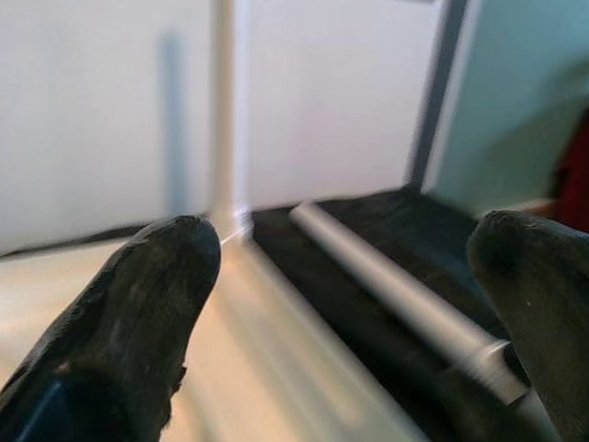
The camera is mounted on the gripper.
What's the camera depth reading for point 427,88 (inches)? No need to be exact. around 34 inches
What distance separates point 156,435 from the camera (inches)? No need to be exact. around 3 inches
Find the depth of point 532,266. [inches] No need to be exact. around 3 inches
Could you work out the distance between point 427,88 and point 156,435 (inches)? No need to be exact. around 35 inches
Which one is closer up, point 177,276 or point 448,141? point 177,276
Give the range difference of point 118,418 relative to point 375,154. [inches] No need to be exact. around -31 inches
